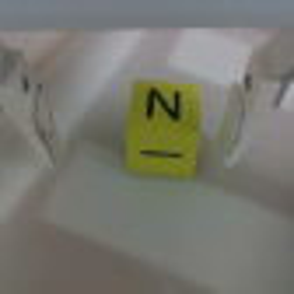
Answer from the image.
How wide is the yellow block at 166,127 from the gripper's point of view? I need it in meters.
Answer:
0.031 meters, roughly.
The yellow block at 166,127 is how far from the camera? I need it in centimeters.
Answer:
Somewhere near 16.2 centimeters.
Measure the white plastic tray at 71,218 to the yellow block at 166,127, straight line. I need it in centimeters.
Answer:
I get 6.0 centimeters.
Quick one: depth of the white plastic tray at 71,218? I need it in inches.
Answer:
Close to 6.6 inches.
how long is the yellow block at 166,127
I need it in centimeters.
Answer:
It measures roughly 4.4 centimeters.
